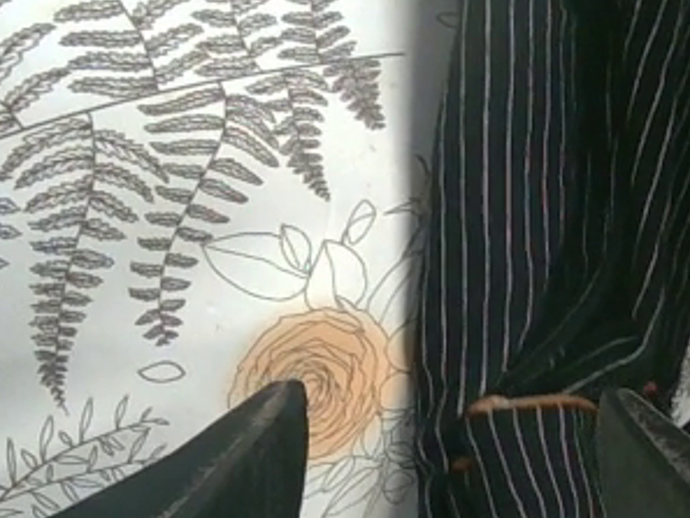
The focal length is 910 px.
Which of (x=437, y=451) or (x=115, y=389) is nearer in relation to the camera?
(x=115, y=389)

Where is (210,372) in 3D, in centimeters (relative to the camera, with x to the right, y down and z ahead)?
(-2.8, 2.4, 19.8)

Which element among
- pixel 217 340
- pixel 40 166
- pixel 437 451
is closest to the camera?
pixel 40 166

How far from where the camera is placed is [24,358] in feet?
0.586

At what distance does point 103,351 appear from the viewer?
18.5 centimetres

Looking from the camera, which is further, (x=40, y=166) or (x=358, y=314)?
(x=358, y=314)

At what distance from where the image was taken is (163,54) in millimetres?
174

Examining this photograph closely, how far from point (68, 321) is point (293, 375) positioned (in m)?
0.051

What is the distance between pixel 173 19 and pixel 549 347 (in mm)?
112

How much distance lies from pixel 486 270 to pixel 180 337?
0.227 ft

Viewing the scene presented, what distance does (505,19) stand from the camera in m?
0.190

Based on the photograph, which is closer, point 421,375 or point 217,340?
point 217,340

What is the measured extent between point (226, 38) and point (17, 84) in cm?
3.8

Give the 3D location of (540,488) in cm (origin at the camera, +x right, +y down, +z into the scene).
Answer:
(4.6, 5.5, 21.1)

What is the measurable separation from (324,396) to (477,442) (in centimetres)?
3.7

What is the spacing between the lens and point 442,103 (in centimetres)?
19.8

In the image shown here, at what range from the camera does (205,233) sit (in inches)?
7.41

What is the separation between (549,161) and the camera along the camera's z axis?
0.675ft

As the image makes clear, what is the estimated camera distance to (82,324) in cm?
18.2

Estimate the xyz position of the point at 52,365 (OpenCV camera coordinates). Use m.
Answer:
(-0.055, 0.021, 0.181)

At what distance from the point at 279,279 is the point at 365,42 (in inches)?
2.09

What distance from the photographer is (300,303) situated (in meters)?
0.203

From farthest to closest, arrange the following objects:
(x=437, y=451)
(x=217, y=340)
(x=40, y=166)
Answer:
1. (x=437, y=451)
2. (x=217, y=340)
3. (x=40, y=166)
